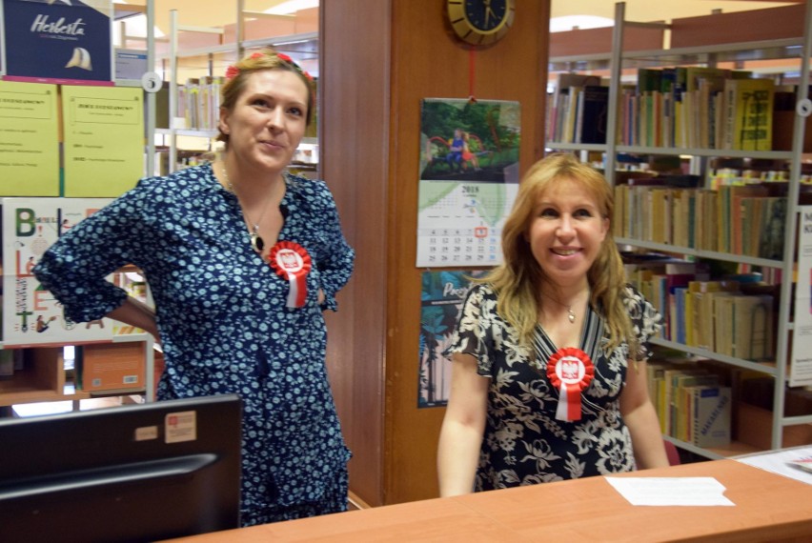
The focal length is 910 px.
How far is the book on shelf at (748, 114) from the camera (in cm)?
438.3
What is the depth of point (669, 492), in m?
1.871
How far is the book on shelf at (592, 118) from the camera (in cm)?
560.2
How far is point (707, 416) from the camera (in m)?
4.652
